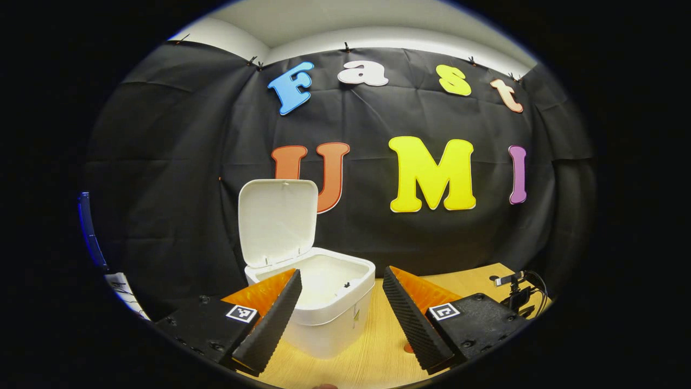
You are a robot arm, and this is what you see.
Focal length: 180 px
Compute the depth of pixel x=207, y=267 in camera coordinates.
47.7 centimetres
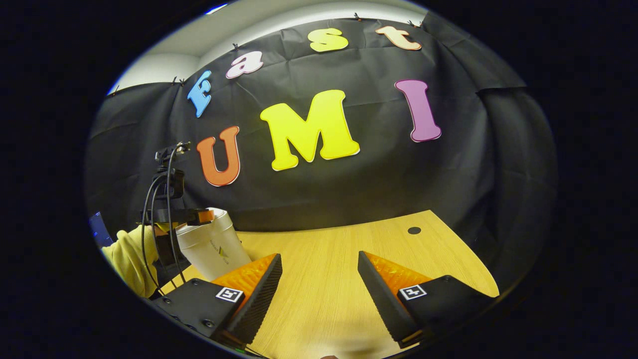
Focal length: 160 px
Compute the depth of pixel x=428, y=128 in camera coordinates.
52.6 centimetres
